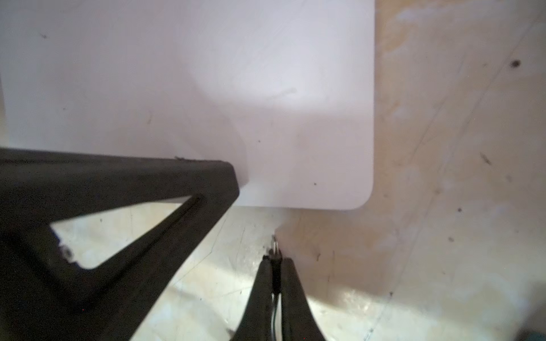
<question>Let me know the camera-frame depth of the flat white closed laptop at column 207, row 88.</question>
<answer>Approximately 3.4 inches.</answer>
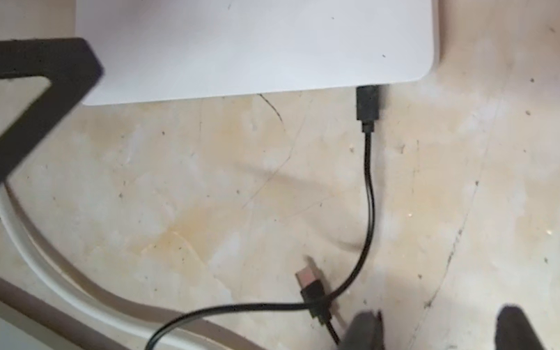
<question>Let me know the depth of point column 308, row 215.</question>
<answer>Approximately 9.4 inches.</answer>
